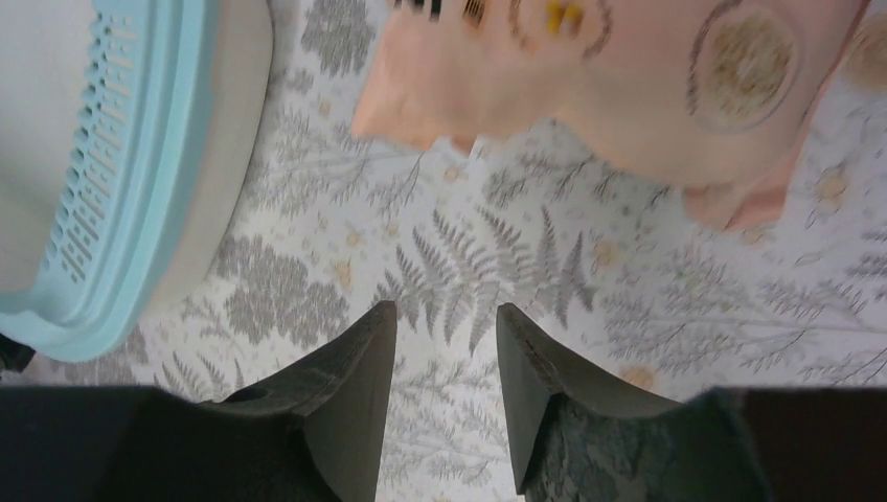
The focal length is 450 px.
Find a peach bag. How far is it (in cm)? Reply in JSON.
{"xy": [682, 83], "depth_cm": 17.2}
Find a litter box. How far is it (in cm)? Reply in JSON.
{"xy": [118, 192], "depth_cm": 24.9}
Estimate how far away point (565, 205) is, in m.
0.276
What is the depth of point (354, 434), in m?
0.084
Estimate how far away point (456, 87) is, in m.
0.168
